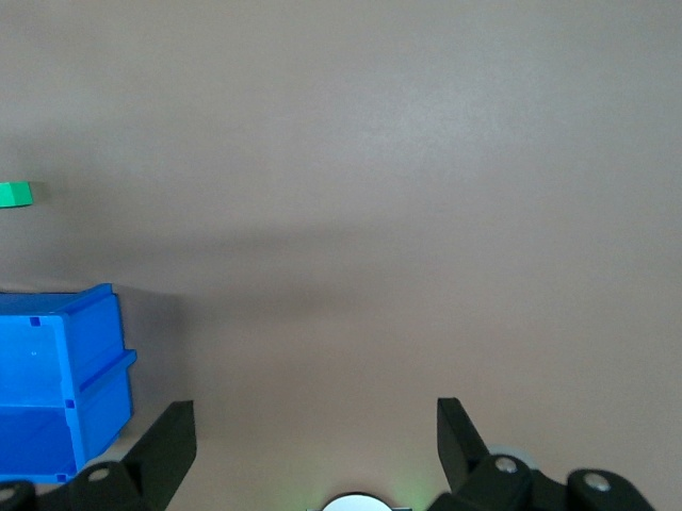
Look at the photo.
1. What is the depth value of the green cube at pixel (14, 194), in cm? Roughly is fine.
Depth: 61 centimeters.
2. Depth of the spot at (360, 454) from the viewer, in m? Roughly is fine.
The spot at (360, 454) sits about 0.71 meters away.
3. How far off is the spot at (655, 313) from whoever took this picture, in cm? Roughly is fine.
Depth: 62 centimeters.
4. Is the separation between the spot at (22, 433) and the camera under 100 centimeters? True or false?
true
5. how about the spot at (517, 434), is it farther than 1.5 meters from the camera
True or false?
false
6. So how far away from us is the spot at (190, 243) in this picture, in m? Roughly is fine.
Roughly 0.64 meters.
